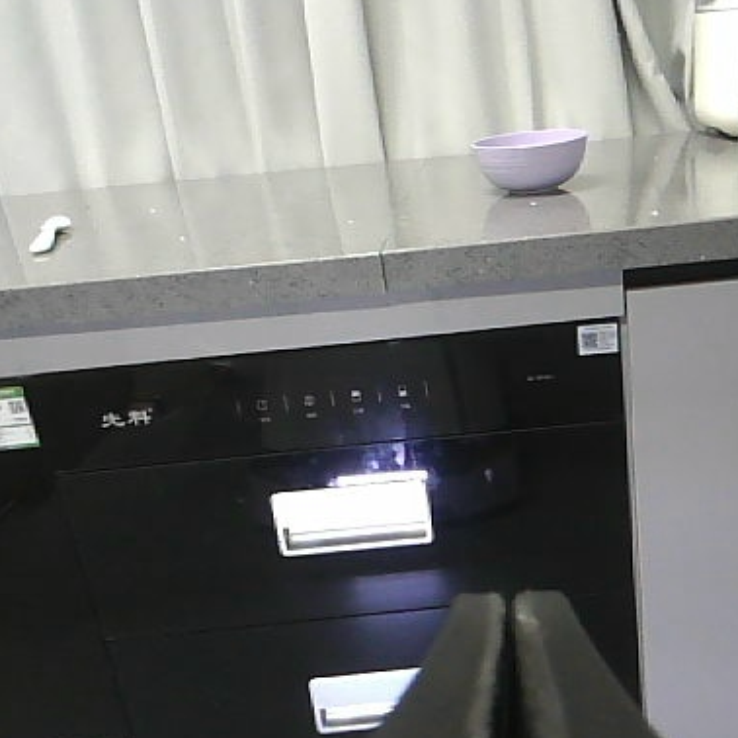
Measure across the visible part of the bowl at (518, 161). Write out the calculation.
Physical span ~ 11.5 cm
Edges: (477, 161), (580, 161)
Span in the image = 580 - 477 = 103 px
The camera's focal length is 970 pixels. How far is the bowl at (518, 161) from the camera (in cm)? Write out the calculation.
Depth = focal length * physical span / span in the image = 970 * 11.5 / 103 = 108.3 cm
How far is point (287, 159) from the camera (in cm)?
149.7
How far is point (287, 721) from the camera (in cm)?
113.4
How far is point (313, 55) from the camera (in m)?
1.433
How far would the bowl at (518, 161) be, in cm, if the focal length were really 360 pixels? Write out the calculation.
Depth = focal length * physical span / span in the image = 360 * 11.5 / 103 = 40.2 cm
